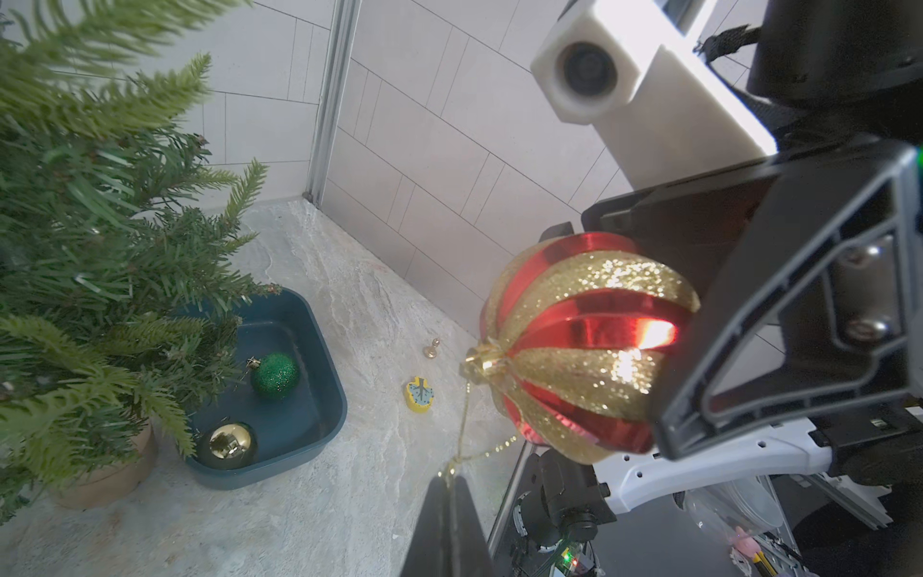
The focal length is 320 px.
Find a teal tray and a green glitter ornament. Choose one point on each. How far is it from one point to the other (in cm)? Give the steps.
Teal tray: at (320, 399), depth ≈ 43.8 cm
Green glitter ornament: at (275, 376), depth ≈ 40.0 cm
Offset across the image ≈ 5.6 cm
Depth offset = 43.8 − 40.0 = 3.8 cm
Distance = √(offset across the image² + depth offset²) = √(5.6² + 3.8²) = 6.8 cm
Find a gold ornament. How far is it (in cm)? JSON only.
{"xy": [230, 443], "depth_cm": 33.0}
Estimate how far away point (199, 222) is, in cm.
22.1
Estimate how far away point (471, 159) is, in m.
0.634
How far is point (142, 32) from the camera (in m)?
0.088
